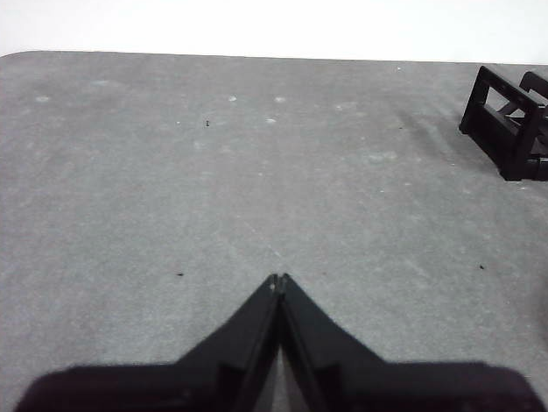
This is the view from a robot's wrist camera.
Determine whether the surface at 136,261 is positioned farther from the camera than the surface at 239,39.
No
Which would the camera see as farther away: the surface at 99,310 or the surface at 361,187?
The surface at 361,187
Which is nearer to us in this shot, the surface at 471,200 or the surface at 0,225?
The surface at 0,225
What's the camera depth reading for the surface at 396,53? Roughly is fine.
0.72 m
